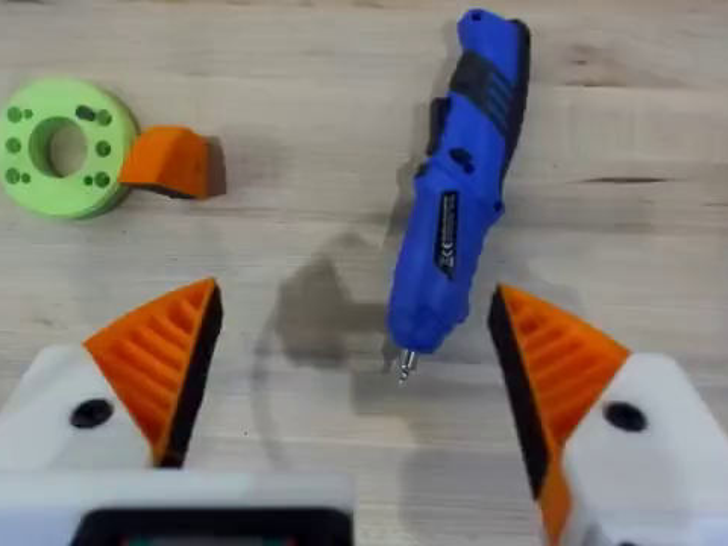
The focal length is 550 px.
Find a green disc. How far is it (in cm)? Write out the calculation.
Location: (56, 103)
Opposite edges: (49, 214), (73, 79)
Apparent size = sqrt((73 - 49)^2 + (214 - 79)^2) = 137 px
Physical size ≈ 8.5 cm
Depth = focal length * physical size / apparent size = 550 * 8.5 / 137 = 34.1 cm
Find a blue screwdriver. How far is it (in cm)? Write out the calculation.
Location: (478, 114)
Opposite edges: (416, 190), (502, 209)
Apparent size = sqrt((502 - 416)^2 + (209 - 190)^2) = 88 px
Physical size ≈ 5.3 cm
Depth = focal length * physical size / apparent size = 550 * 5.3 / 88 = 33.1 cm
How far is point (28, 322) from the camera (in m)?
0.371
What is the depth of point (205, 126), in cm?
36.1
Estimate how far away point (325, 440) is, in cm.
36.5
